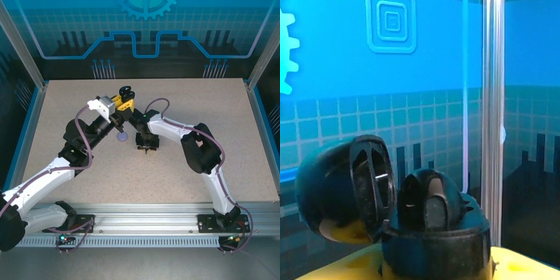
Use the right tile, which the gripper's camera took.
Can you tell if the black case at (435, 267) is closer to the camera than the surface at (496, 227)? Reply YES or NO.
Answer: YES
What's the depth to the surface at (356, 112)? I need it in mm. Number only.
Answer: 643
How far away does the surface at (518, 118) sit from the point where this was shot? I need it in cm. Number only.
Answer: 83.5
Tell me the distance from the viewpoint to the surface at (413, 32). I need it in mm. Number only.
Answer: 705
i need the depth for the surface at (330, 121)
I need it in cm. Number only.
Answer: 61.2
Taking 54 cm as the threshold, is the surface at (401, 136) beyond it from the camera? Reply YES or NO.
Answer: YES
